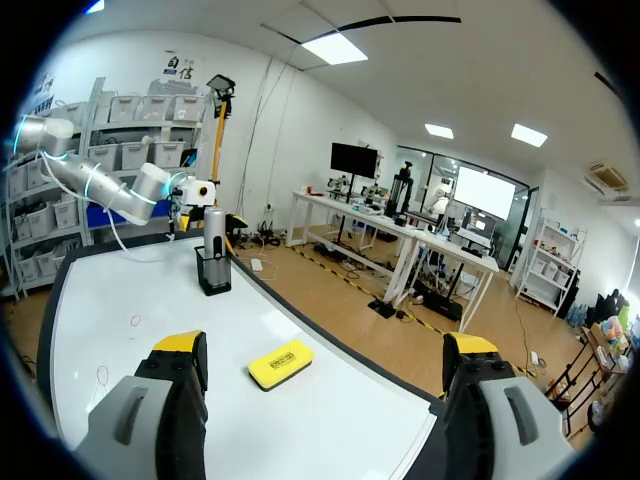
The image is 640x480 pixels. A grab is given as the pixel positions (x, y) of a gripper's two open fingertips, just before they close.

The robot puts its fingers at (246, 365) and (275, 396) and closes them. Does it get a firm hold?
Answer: No

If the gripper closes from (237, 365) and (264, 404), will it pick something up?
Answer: No

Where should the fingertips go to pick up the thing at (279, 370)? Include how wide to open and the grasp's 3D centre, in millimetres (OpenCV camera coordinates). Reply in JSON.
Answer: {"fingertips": [[268, 351], [297, 386]], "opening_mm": 87, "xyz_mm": [-70, 203, 299]}

